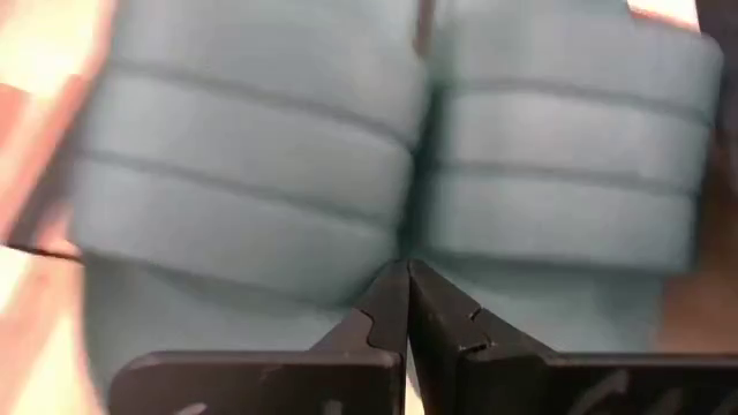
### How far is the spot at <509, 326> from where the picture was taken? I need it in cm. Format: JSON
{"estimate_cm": 6.6}

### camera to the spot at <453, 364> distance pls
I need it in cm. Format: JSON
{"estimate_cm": 6.3}

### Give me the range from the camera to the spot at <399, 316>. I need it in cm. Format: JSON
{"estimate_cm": 7.0}

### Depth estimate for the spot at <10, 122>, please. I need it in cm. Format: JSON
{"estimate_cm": 29.2}

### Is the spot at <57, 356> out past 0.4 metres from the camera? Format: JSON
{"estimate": false}

